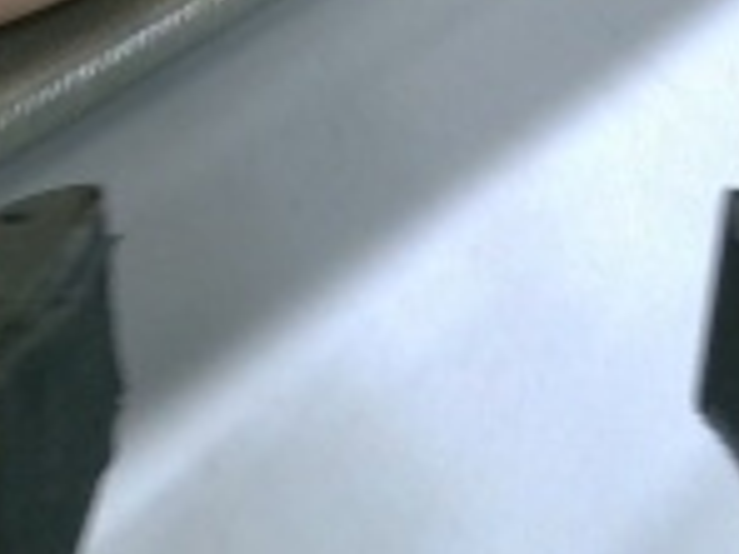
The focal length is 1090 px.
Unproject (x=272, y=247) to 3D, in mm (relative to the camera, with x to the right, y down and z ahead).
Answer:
(-14, -4, 152)

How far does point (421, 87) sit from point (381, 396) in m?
0.053

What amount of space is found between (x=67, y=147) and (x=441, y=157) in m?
0.055

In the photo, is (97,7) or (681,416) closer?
(681,416)

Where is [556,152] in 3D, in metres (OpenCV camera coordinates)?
(0.028, -0.019, 0.165)

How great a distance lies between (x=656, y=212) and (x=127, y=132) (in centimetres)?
7.9

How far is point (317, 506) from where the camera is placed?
133 mm

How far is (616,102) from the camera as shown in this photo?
0.561 ft

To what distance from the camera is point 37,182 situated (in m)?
0.154

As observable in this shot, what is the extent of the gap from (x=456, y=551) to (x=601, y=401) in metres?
0.029

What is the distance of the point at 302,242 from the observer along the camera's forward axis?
15.3cm

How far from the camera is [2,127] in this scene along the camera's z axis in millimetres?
153

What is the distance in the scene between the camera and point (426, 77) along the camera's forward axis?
0.170 m

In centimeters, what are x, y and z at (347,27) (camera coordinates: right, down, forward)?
(-0.4, -4.0, 17.4)

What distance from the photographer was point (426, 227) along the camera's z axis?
0.156 meters

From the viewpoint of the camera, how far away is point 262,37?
172 mm

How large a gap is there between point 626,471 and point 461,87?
2.57 inches

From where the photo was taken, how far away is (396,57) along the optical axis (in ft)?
0.564

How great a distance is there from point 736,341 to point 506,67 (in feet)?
0.274
